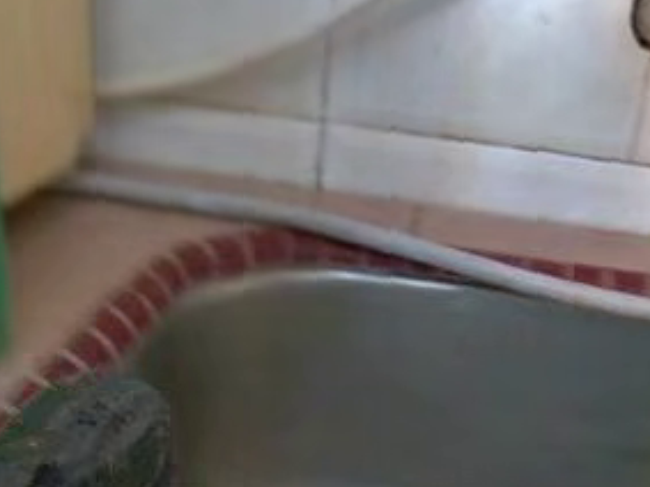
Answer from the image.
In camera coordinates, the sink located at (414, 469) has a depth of 0.447 metres.
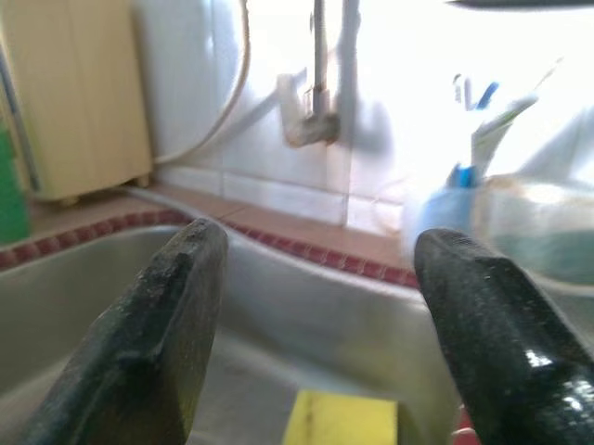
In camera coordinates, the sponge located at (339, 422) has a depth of 0.330 metres.
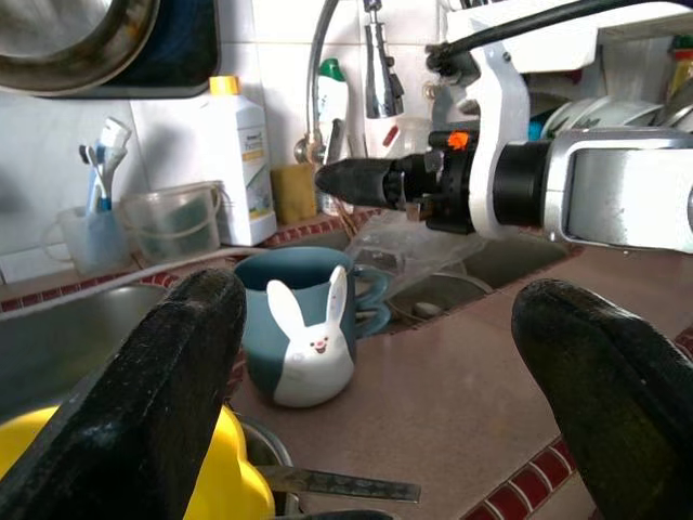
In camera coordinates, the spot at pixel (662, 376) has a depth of 0.063 metres.
